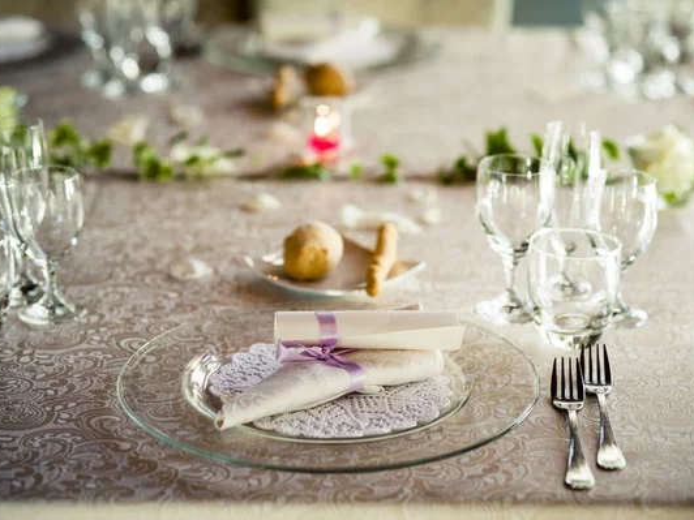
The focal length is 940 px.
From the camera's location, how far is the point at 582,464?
2.93 ft

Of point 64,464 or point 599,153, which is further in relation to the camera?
point 599,153

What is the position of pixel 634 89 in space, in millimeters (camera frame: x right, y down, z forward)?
(730, -434, 2384)

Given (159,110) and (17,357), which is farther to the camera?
(159,110)

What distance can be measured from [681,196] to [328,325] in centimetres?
90

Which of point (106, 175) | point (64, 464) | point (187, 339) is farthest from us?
point (106, 175)

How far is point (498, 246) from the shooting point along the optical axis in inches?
49.9

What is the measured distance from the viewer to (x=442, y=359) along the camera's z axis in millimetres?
1059

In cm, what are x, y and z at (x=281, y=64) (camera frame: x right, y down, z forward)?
(-17, -51, 247)

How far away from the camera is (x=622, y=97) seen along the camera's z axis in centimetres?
233

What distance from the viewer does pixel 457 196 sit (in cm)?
177

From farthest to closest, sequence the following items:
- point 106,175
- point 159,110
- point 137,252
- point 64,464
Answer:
point 159,110 → point 106,175 → point 137,252 → point 64,464

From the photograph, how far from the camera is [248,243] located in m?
1.55

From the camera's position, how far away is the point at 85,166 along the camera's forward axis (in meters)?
1.88

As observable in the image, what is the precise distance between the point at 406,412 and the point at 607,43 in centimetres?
183

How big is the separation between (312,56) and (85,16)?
1.91 ft

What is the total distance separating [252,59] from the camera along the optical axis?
251cm

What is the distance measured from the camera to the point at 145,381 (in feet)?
3.40

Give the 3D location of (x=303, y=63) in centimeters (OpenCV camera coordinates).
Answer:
(-11, -52, 246)

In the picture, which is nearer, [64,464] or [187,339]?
[64,464]

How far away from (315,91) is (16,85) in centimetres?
79

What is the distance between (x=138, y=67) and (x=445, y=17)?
140cm

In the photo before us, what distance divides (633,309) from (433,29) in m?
1.82
